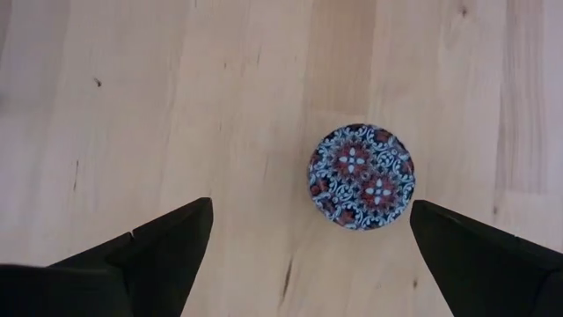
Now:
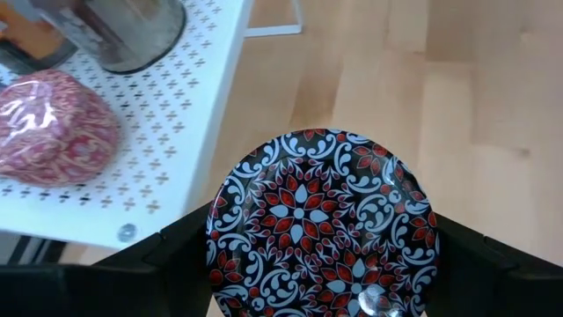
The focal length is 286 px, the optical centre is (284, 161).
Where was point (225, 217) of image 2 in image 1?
moved
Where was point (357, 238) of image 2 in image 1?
moved
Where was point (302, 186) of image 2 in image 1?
moved
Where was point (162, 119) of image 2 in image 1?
out of view
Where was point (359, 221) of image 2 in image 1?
moved
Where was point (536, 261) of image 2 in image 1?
on the gripper
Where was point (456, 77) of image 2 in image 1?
out of view
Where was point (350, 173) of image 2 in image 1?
moved
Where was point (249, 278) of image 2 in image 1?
moved
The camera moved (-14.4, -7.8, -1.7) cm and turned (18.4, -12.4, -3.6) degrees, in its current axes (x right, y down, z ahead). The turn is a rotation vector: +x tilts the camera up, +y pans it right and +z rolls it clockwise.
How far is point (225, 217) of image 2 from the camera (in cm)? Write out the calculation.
Match in image 1: it moved, so can't triangulate
Depth by eye ≈ 7.2 cm
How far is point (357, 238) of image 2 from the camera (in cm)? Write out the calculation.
Match in image 1: it moved, so can't triangulate
Depth by eye ≈ 7.1 cm
